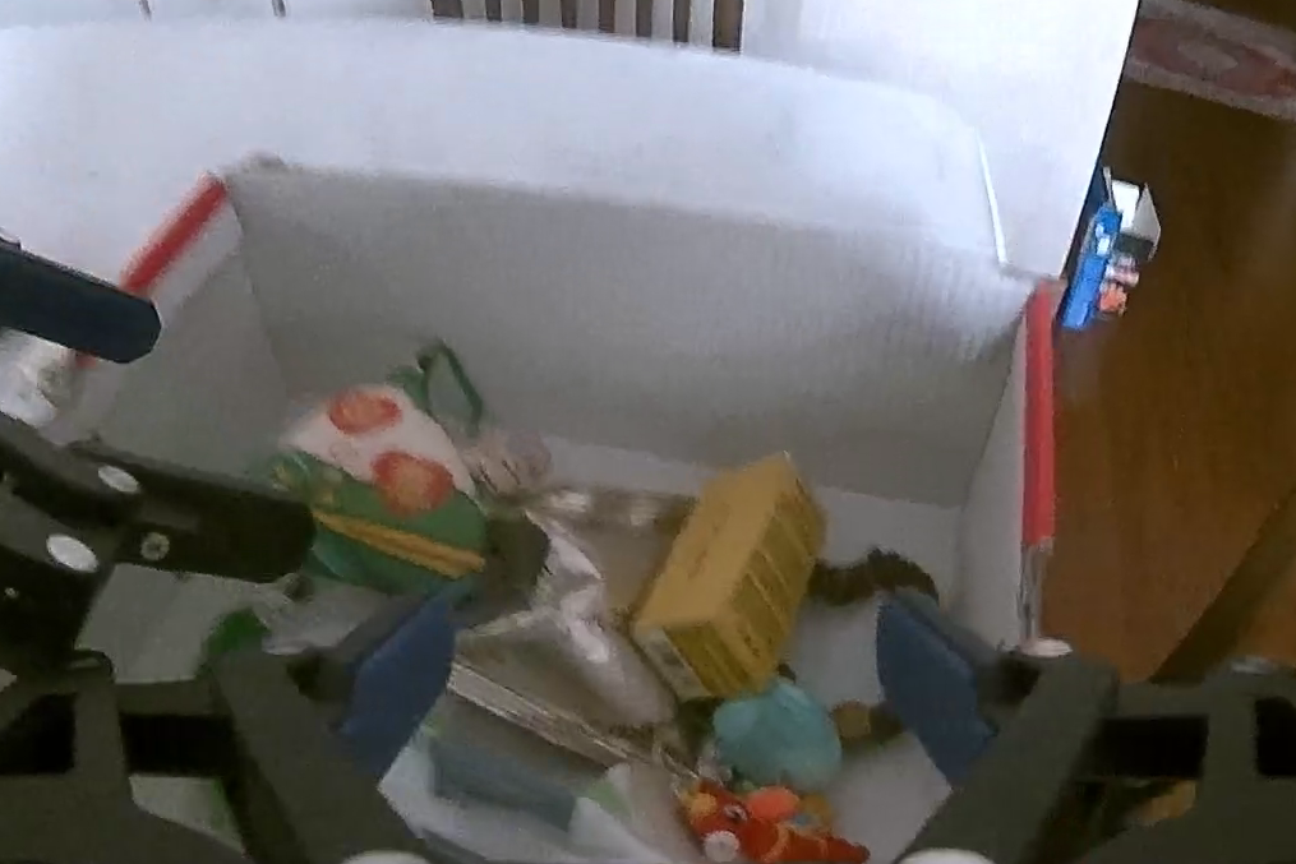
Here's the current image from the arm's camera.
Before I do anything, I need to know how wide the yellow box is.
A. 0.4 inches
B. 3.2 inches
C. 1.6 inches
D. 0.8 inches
C
